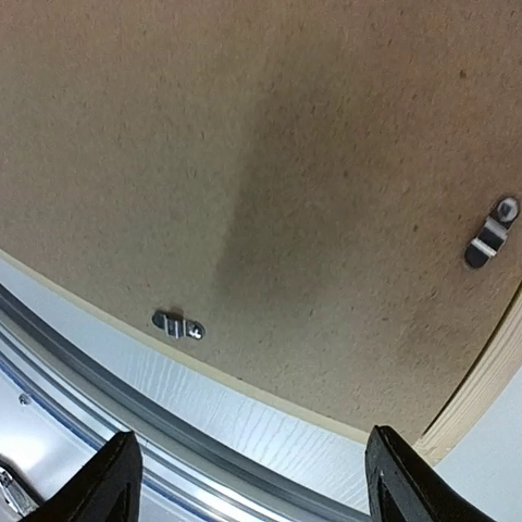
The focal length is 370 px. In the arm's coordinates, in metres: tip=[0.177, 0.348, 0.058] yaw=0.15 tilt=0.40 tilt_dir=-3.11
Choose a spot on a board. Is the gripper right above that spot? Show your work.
Board: pixel (241, 163)
Where the gripper would land: (299, 358)
Error right in the image ≈ -0.021 m
Error up in the image ≈ 0.067 m
Image right, in the arm's axes = (cos(yaw), sin(yaw)) = (cos(0.15), sin(0.15)) = (0.989, 0.149)
Image up, in the arm's axes = (-sin(yaw), cos(yaw)) = (-0.149, 0.989)
Move = error right × image right + error up × image up = -0.021 × (0.989, 0.149) + 0.067 × (-0.149, 0.989) = (-0.031, 0.063) m
Target = tip + move = (0.177, 0.348) + (-0.031, 0.063) = (0.146, 0.411) m
Length of the move = √((-0.031)² + 0.063²) = 0.070 m
Lined up (within 0.02 m)? 0.070 ≥ 0.02, so no
